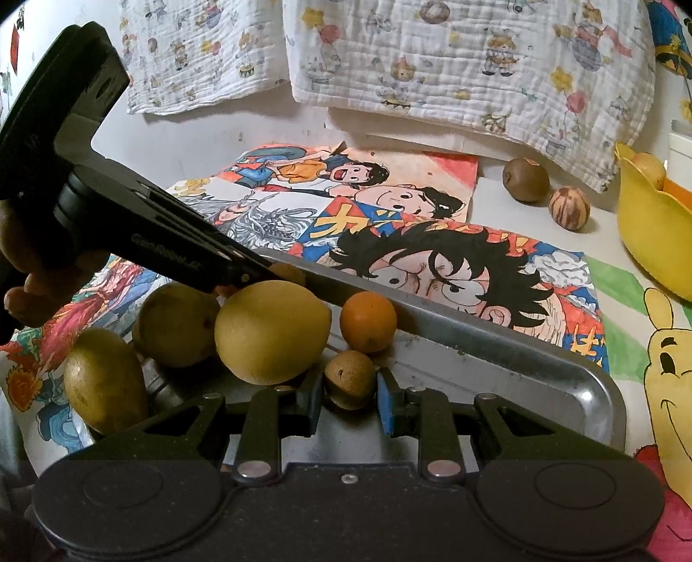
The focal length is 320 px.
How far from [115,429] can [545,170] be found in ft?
1.54

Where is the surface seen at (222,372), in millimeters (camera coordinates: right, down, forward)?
(-80, 46, 187)

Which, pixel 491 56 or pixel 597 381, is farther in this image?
pixel 491 56

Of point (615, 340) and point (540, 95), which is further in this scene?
point (540, 95)

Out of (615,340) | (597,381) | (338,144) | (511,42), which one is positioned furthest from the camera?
(338,144)

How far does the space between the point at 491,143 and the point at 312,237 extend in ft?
0.86

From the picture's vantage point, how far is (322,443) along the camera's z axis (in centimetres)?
15.0

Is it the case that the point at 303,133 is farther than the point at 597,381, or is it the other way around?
the point at 303,133

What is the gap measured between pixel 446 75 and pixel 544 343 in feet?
1.07

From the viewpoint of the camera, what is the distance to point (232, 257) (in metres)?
0.15

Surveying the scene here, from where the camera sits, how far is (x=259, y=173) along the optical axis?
1.394ft

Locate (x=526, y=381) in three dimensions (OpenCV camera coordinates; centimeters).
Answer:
(10.1, 4.8, 16.2)

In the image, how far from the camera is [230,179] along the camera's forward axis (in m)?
0.41

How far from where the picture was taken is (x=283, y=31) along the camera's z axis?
34.8 centimetres

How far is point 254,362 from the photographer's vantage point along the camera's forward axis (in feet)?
0.50

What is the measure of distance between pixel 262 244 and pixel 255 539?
0.921 feet

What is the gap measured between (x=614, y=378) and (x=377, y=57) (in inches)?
16.22

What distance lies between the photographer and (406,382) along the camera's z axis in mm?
174

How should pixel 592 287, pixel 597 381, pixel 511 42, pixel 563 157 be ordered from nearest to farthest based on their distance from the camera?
pixel 597 381 < pixel 592 287 < pixel 511 42 < pixel 563 157

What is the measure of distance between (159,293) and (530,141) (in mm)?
403

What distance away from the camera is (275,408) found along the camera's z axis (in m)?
0.08

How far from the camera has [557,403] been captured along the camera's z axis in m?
0.15

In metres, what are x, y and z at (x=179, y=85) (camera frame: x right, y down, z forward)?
(-0.340, -0.424, 0.476)
